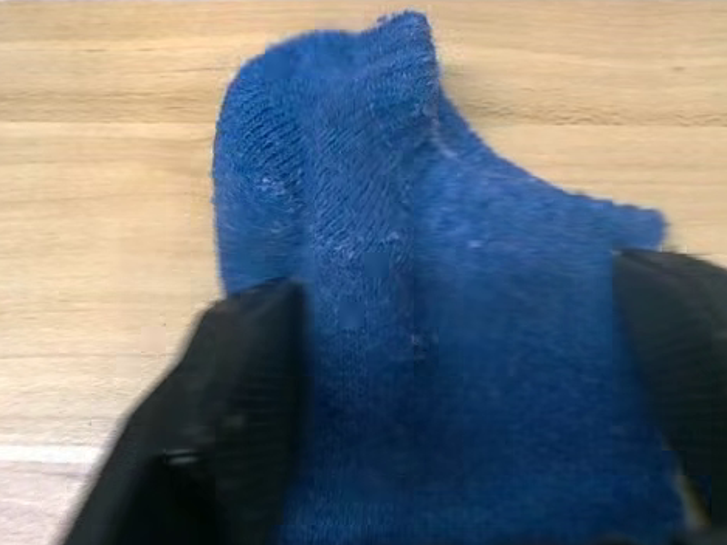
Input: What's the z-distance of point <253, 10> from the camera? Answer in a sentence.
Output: I'd estimate 5.9 inches.
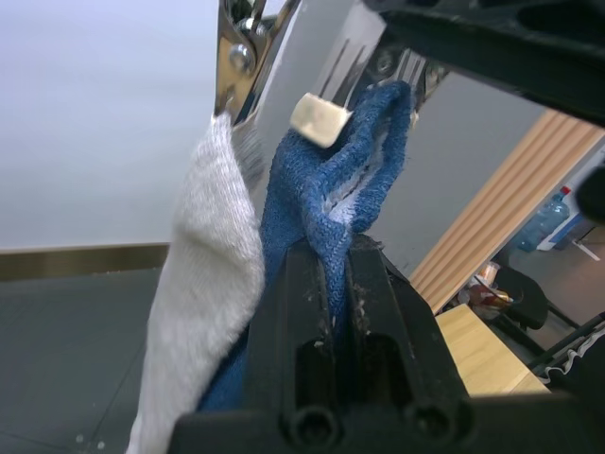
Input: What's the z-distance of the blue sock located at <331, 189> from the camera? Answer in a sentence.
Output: I'd estimate 3.6 inches.
